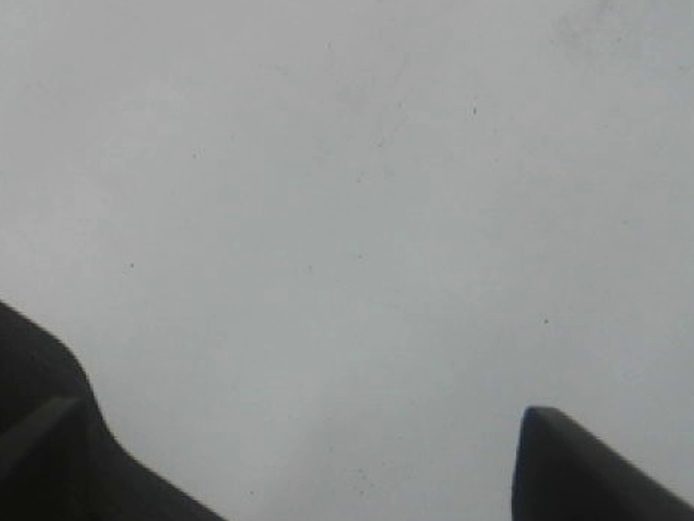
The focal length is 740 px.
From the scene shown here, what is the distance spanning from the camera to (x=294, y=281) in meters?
0.337

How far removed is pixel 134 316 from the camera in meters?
0.323

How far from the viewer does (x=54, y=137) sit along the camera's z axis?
334mm

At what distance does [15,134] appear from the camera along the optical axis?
333 millimetres

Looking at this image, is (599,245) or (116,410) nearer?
(116,410)

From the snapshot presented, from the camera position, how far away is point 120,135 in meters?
0.336

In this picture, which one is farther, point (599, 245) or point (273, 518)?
point (599, 245)

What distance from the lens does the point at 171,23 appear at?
347 mm

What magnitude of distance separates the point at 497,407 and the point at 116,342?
0.173 metres

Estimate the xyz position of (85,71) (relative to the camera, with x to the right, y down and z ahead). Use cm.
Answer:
(-12.1, -8.7, 33.9)

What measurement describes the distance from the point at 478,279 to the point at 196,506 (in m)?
0.162

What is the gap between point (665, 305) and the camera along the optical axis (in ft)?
1.209

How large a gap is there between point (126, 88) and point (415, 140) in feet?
0.452

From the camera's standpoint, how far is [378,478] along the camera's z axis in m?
0.326

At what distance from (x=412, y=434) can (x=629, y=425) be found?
104 mm

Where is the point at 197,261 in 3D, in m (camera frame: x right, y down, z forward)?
(-0.067, 0.001, 0.333)

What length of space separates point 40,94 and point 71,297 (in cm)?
9.6

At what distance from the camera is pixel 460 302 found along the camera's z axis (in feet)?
1.143

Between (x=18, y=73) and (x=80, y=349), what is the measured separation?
0.131 m

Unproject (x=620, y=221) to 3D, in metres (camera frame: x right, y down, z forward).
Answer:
(0.133, -0.019, 0.372)
